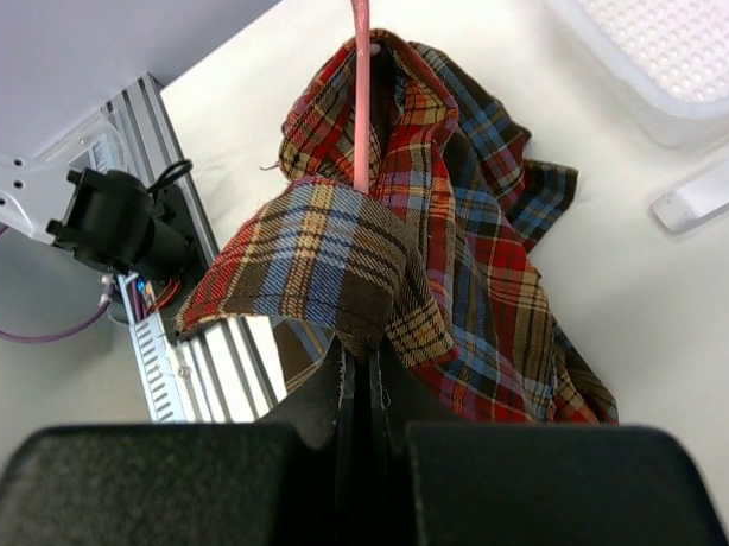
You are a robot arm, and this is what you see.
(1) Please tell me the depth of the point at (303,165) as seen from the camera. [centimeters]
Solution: 23.7 cm
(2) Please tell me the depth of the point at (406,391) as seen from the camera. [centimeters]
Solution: 9.4 cm
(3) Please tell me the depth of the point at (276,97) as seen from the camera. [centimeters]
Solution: 56.8 cm
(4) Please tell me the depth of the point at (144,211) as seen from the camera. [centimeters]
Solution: 43.6 cm
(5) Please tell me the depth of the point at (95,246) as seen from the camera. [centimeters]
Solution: 40.6 cm
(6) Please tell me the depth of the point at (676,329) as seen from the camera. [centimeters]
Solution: 34.7 cm
